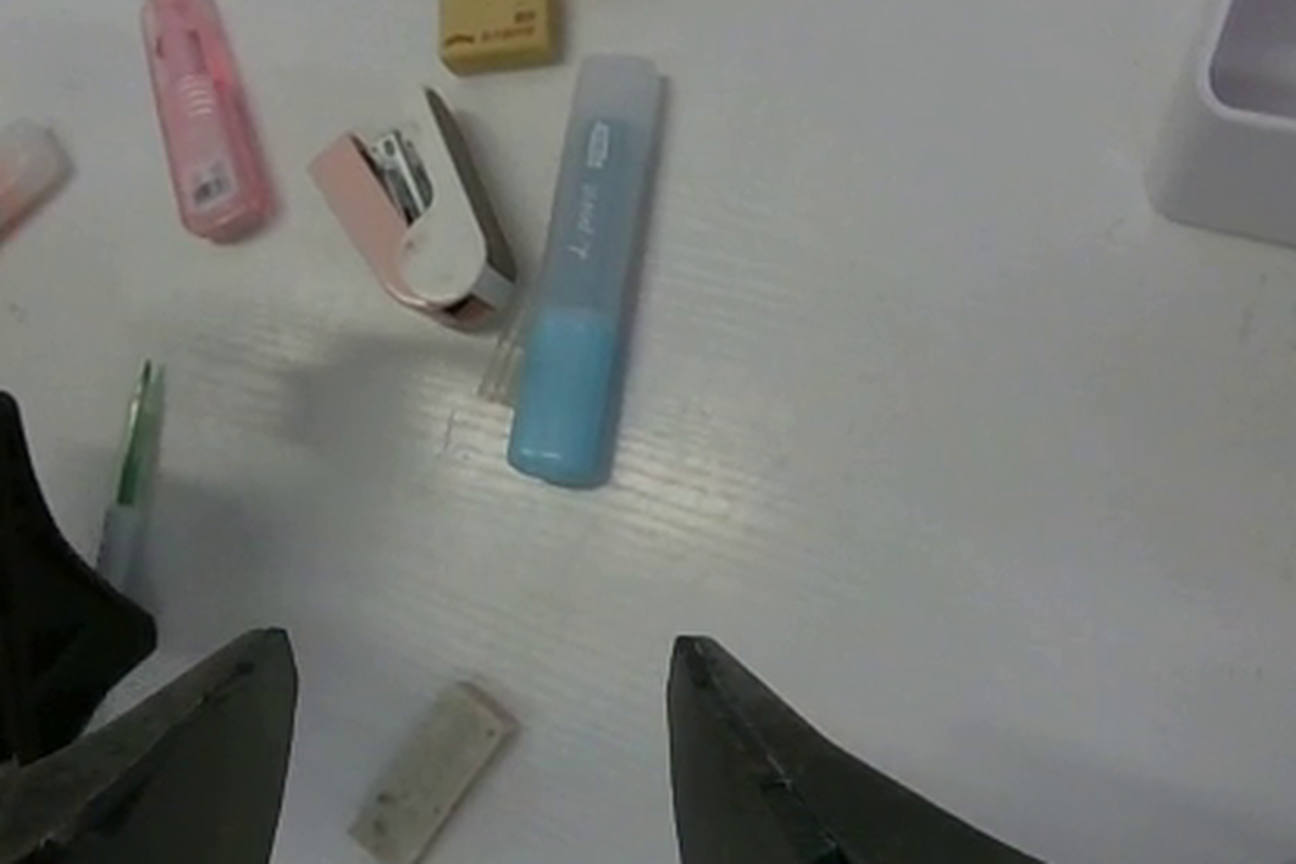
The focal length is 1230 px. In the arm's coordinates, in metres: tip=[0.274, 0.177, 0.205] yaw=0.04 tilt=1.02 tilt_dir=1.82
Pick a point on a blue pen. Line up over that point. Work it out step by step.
Blue pen: at (574, 352)
Going straight down, the gripper lands at: (732, 657)
Gap right in the picture ≈ -0.038 m
Gap up in the picture ≈ 0.081 m
Picture right, in the arm's axes = (cos(yaw), sin(yaw)) = (cos(0.04), sin(0.04)) = (0.999, 0.040)
Picture up, in the arm's axes = (-sin(yaw), cos(yaw)) = (-0.040, 0.999)
Move = gap right · picture right + gap up · picture up = -0.038 · (0.999, 0.040) + 0.081 · (-0.040, 0.999) = (-0.041, 0.079) m
New position = tip + move = (0.274, 0.177) + (-0.041, 0.079) = (0.233, 0.256) m
Distance to move = √((-0.041)² + 0.079²) = 0.089 m
Lined up before moving (within 0.02 m)? 0.089 ≥ 0.02, so no
